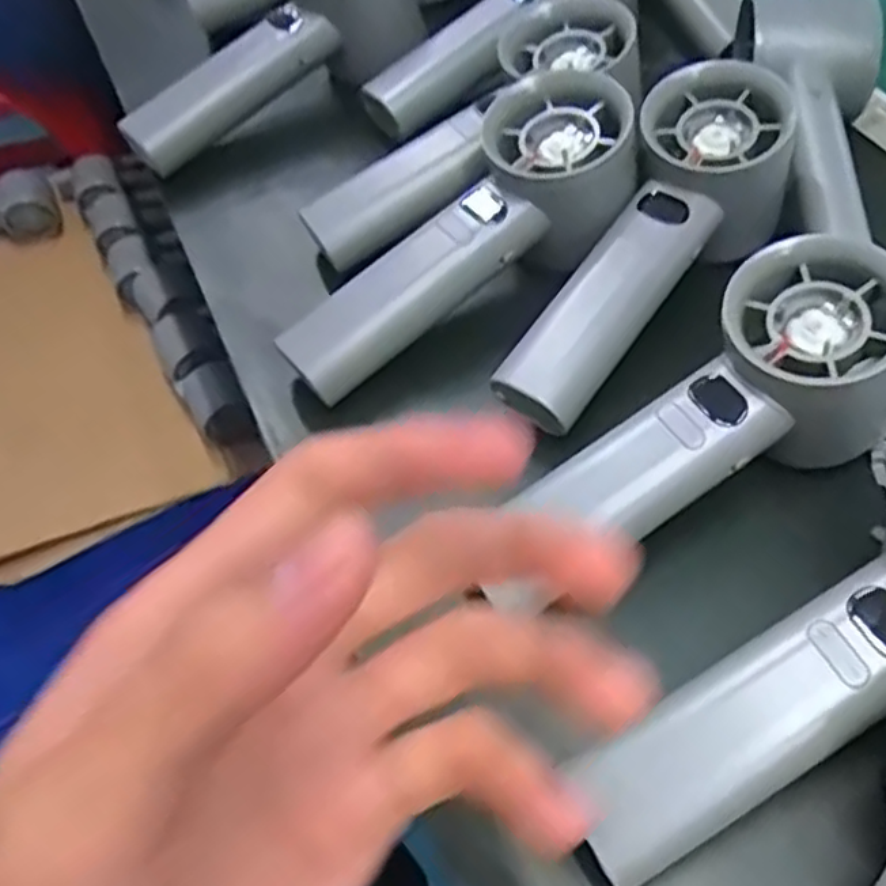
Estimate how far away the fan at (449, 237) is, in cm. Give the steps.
Endpoints: (608, 76), (314, 394)
True size ≈ 16.7 cm
Size in pixels = √((608 - 314)² + (394 - 76)²) = 433 px
Focal length ≈ 840 px
Depth = focal length · true size / size in pixels = 840 · 16.7 / 433 = 32.4 cm
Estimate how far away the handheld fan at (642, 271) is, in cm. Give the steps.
Endpoints: (761, 66), (558, 436)
True size ≈ 15.8 cm
Size in pixels = √((761 - 558)² + (436 - 66)²) = 422 px
Depth = focal length · true size / size in pixels = 840 · 15.8 / 422 = 31.5 cm
